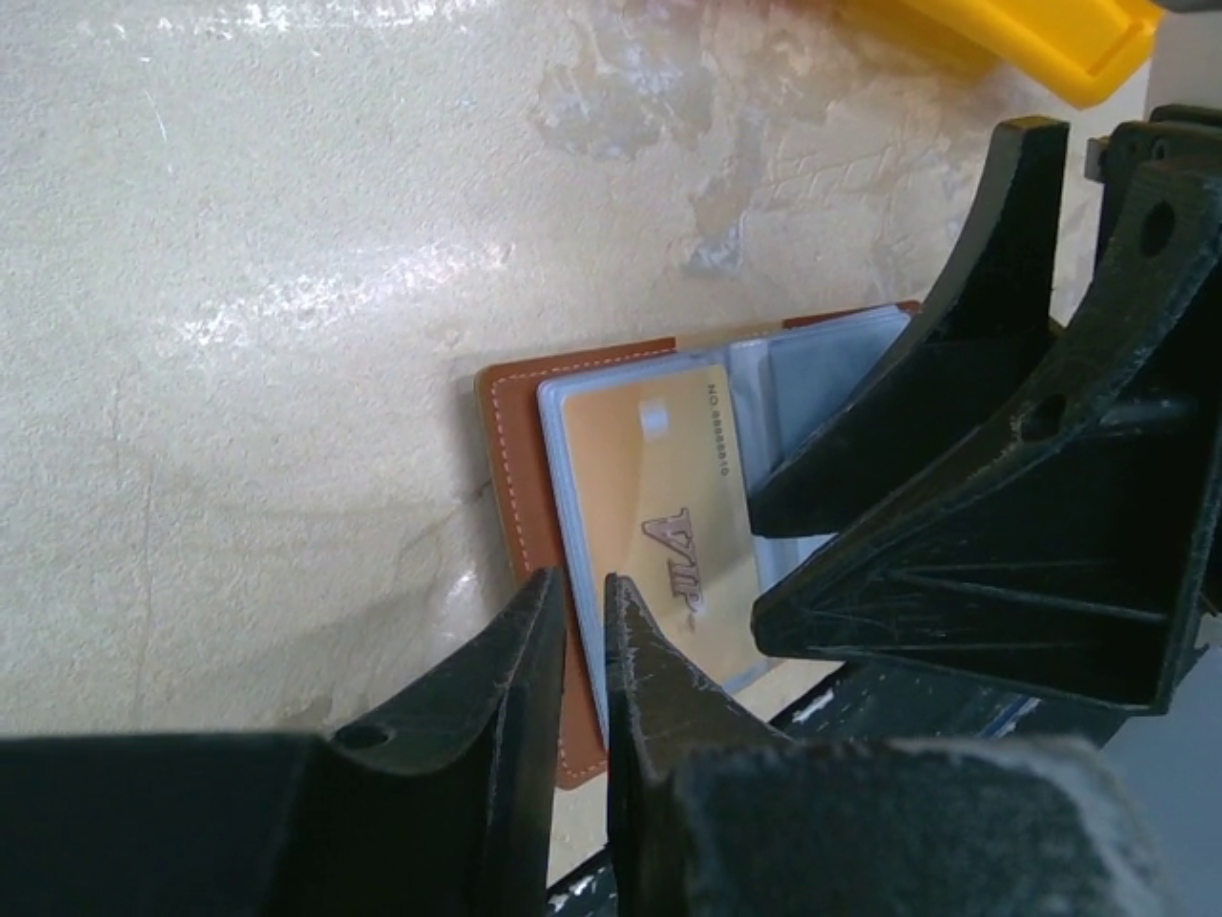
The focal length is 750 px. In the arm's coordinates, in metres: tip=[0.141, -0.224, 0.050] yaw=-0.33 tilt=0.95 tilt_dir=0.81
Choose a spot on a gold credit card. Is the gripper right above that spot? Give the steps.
Gold credit card: at (652, 440)
Going straight down, the gripper lands at: (556, 579)
Gap right in the image ≈ 0.031 m
Gap up in the image ≈ 0.030 m
Image right, in the arm's axes = (cos(yaw), sin(yaw)) = (cos(-0.33), sin(-0.33)) = (0.946, -0.324)
Image up, in the arm's axes = (-sin(yaw), cos(yaw)) = (0.324, 0.946)
Move = gap right × image right + gap up × image up = 0.031 × (0.946, -0.324) + 0.030 × (0.324, 0.946) = (0.039, 0.018) m
Target = tip + move = (0.141, -0.224) + (0.039, 0.018) = (0.180, -0.206) m
Length of the move = √(0.039² + 0.018²) = 0.043 m
Lined up (within 0.02 m)? 0.043 ≥ 0.02, so no
